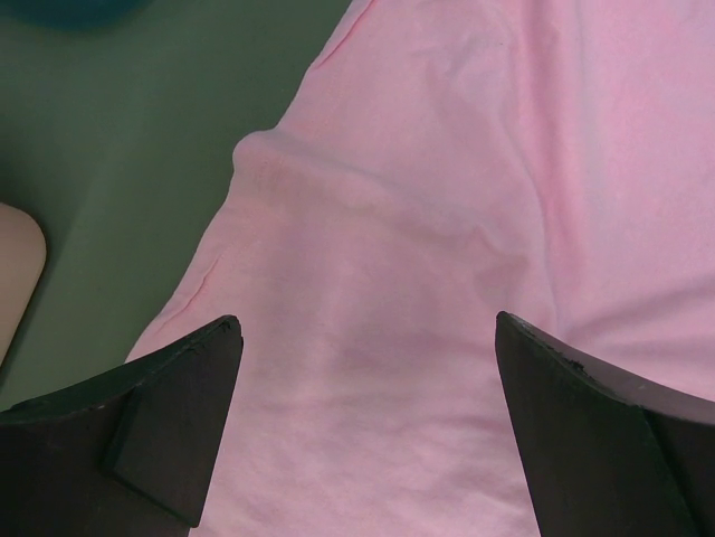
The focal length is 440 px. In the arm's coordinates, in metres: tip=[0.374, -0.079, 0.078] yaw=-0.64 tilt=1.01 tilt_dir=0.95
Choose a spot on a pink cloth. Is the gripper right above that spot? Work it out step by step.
Pink cloth: pixel (473, 159)
Where the gripper would land: (372, 326)
Offset right in the image ~ 0.049 m
Offset up in the image ~ 0.079 m
Image right, in the arm's axes = (cos(yaw), sin(yaw)) = (cos(-0.64), sin(-0.64)) = (0.802, -0.597)
Image up, in the arm's axes = (-sin(yaw), cos(yaw)) = (0.597, 0.802)
Move = offset right * image right + offset up * image up = 0.049 * (0.802, -0.597) + 0.079 * (0.597, 0.802) = (0.086, 0.034) m
New position = tip + move = (0.374, -0.079) + (0.086, 0.034) = (0.460, -0.045) m
Length of the move = sqrt(0.086**2 + 0.034**2) = 0.092 m
Lined up (within 0.02 m)? 0.092 >= 0.02, so no
